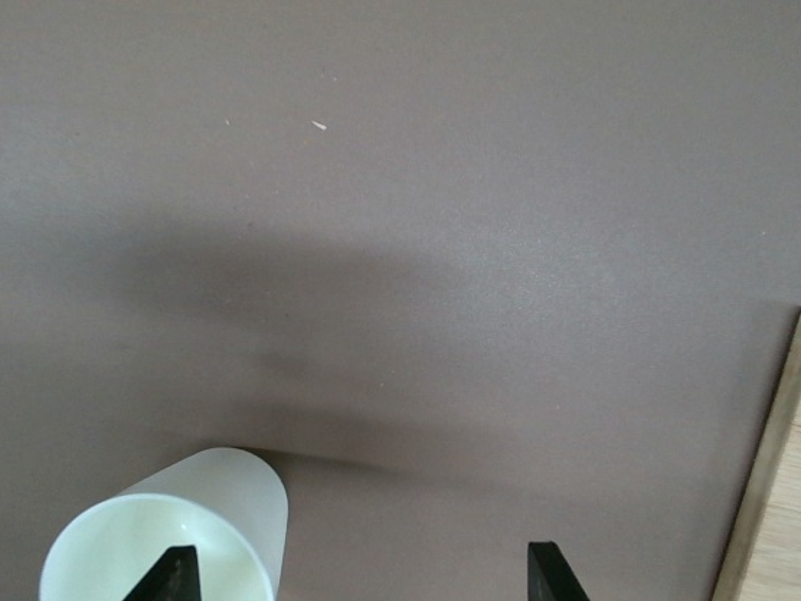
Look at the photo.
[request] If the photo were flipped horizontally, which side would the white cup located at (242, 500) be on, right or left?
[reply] Right.
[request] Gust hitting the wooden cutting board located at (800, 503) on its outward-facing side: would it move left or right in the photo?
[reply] Left.
